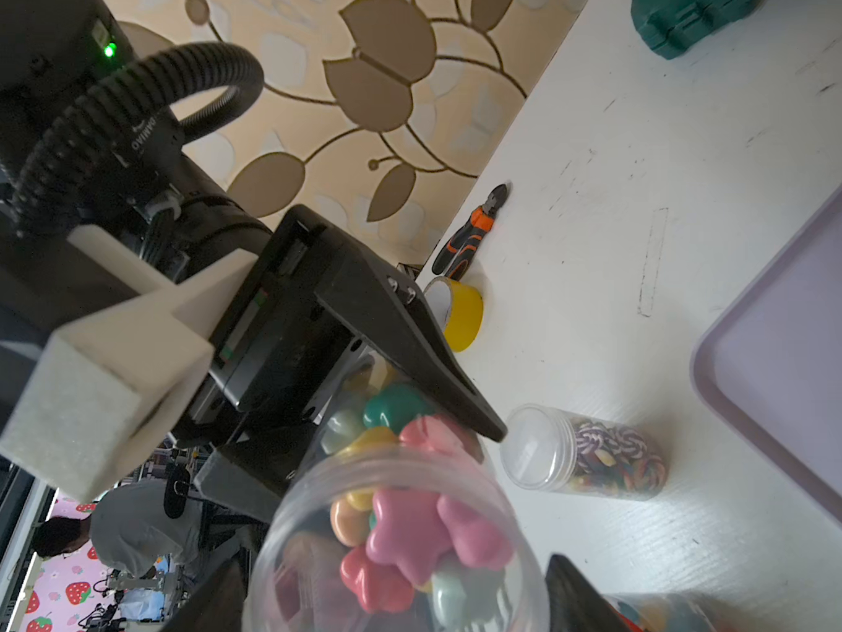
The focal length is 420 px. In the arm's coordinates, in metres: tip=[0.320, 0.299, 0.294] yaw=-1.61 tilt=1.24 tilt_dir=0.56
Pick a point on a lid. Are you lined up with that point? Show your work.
Lid: at (539, 454)
Spot straight below the gripper: (443, 582)
Error right in the picture ≈ -0.089 m (measured in the arm's xy plane; from this camera angle, the point appears right of the landing spot)
Error up in the picture ≈ 0.062 m
Picture right, in the arm's axes = (cos(yaw), sin(yaw)) = (cos(-1.61), sin(-1.61)) = (-0.039, -0.999)
Picture up, in the arm's axes = (-sin(yaw), cos(yaw)) = (0.999, -0.039)
Move = error right * picture right + error up * picture up = -0.089 * (-0.039, -0.999) + 0.062 * (0.999, -0.039) = (0.065, 0.086) m
New position = tip + move = (0.320, 0.299) + (0.065, 0.086) = (0.385, 0.385) m
Length of the move = sqrt(0.065^2 + 0.086^2) = 0.108 m
Lined up (within 0.02 m)? 0.108 >= 0.02, so no
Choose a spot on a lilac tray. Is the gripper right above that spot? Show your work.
Lilac tray: at (831, 359)
Spot straight below the gripper: (443, 582)
Error right in the picture ≈ 0.036 m
Error up in the picture ≈ 0.103 m
Picture right, in the arm's axes = (cos(yaw), sin(yaw)) = (cos(-1.61), sin(-1.61)) = (-0.039, -0.999)
Picture up, in the arm's axes = (-sin(yaw), cos(yaw)) = (0.999, -0.039)
Move = error right * picture right + error up * picture up = 0.036 * (-0.039, -0.999) + 0.103 * (0.999, -0.039) = (0.101, -0.040) m
New position = tip + move = (0.320, 0.299) + (0.101, -0.040) = (0.421, 0.259) m
Length of the move = sqrt(0.101^2 + (-0.040)^2) = 0.109 m
Lined up (within 0.02 m)? 0.109 >= 0.02, so no
